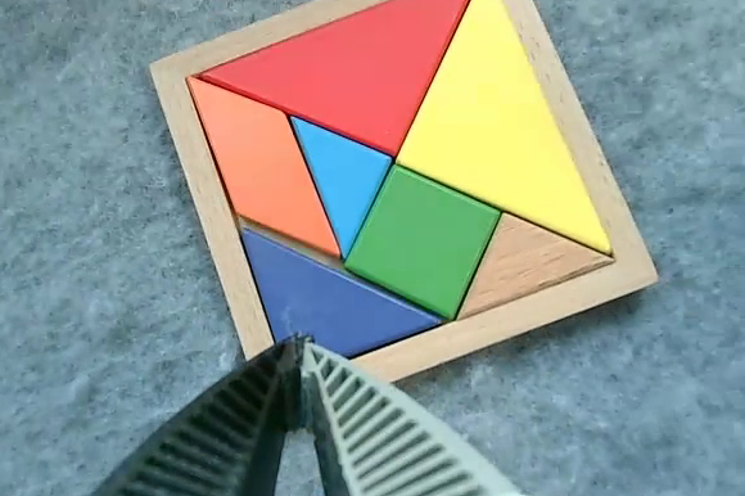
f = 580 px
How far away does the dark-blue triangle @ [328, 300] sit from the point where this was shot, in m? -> about 0.173 m
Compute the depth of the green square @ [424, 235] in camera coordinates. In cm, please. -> about 17.1 cm
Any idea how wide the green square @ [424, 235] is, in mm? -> about 35 mm
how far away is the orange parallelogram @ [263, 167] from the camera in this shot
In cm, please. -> about 18.0 cm
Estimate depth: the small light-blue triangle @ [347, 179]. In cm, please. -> about 17.7 cm
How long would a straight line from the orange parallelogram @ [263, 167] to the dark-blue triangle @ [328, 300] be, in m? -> about 0.046 m
